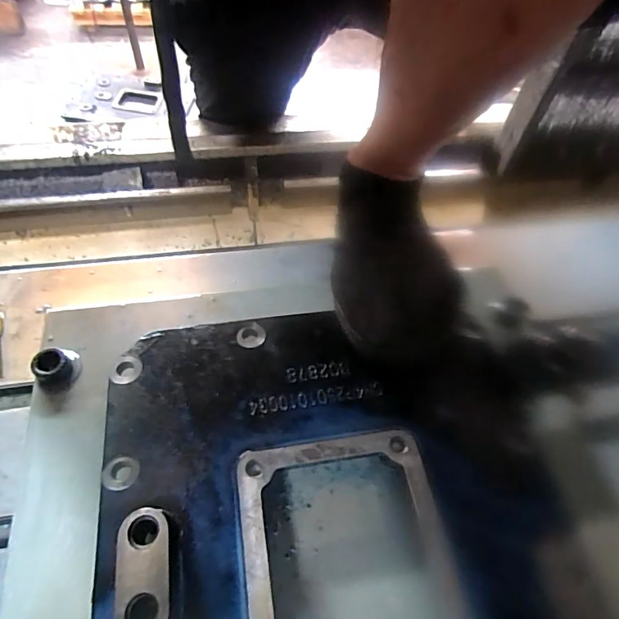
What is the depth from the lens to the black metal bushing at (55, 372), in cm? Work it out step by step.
Edges: (30, 369), (80, 369)
Real size parallel to the image plane ~ 3.6 cm
Size in pixels = 80 - 30 = 50 px
Focal length ~ 450 px
Distance = focal length * real size / size in pixels = 450 * 3.6 / 50 = 32.4 cm
